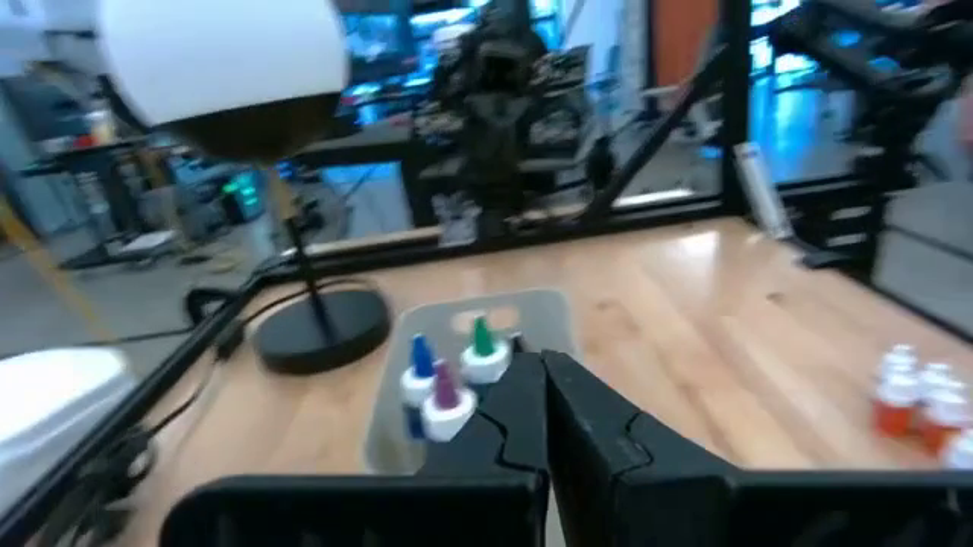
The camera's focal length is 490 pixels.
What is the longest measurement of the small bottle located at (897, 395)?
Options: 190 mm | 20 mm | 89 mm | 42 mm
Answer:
42 mm
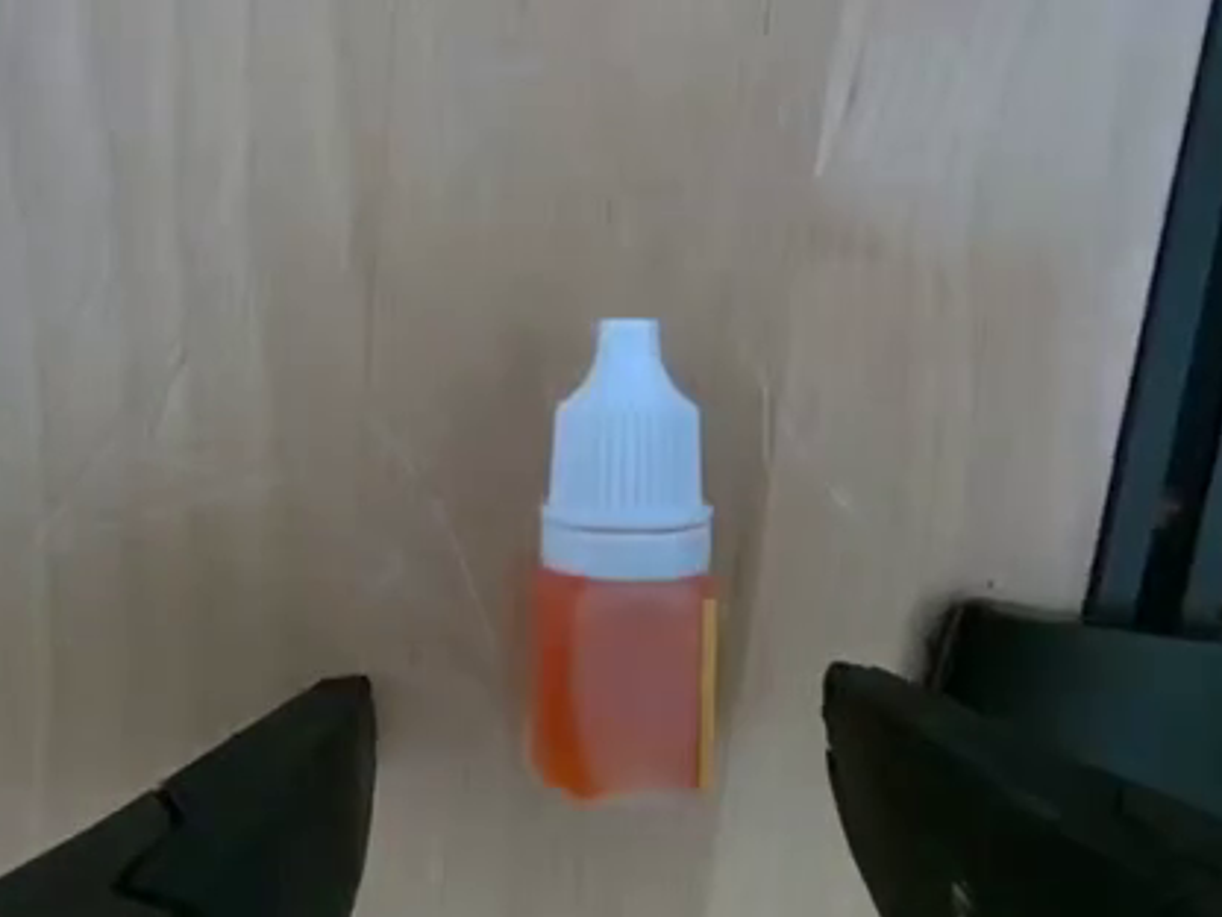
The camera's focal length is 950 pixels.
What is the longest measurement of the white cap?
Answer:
26 mm
